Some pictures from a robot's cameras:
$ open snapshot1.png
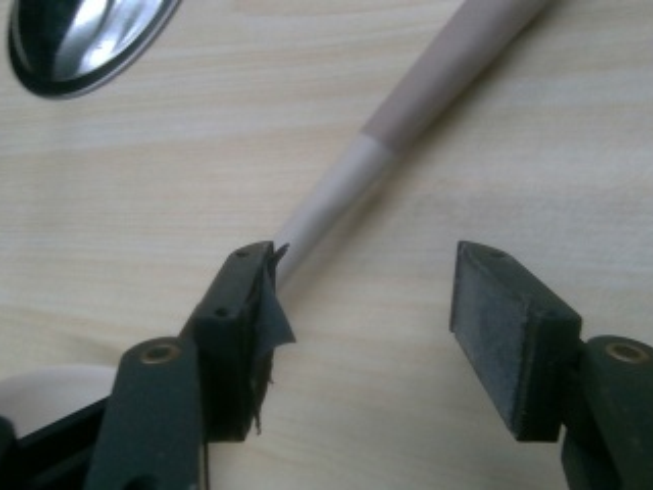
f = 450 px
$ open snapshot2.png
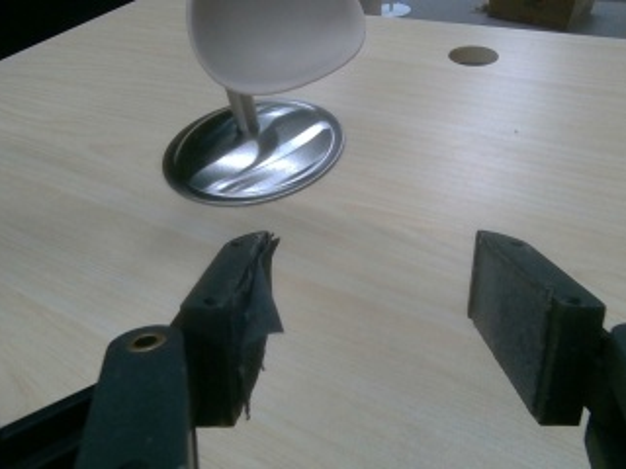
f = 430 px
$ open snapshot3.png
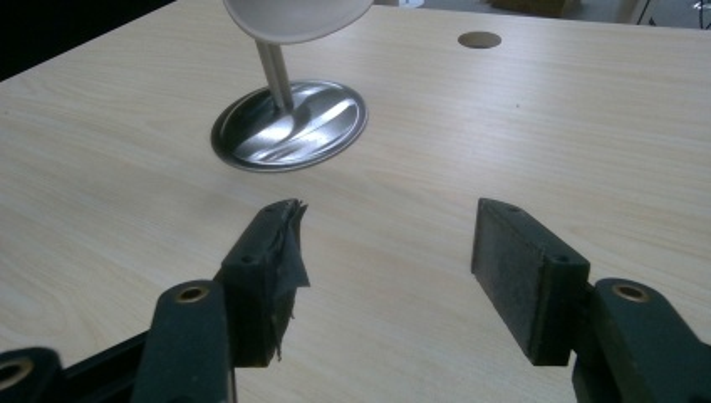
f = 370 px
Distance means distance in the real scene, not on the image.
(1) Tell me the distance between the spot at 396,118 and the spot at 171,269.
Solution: Straight line: 22.1 cm.
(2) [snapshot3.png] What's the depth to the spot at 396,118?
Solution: 33.3 cm from the camera.
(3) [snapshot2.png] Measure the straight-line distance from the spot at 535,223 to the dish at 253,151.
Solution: Around 21.1 cm, point to point.
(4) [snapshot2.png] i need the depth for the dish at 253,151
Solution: The depth is 33.8 cm.
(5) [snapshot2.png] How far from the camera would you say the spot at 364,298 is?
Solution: I'd say 24.1 cm.
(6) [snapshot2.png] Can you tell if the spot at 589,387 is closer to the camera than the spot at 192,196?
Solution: Yes
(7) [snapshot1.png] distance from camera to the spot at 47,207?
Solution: 22.3 cm or so.
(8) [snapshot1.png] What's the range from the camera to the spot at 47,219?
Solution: 22.2 cm, roughly.
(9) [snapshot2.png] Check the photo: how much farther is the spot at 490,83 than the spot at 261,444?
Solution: Around 19.7 cm, I think.
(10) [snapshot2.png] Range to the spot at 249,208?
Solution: Maybe 30.5 cm.
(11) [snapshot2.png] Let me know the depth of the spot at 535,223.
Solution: Somewhere near 26.3 cm.
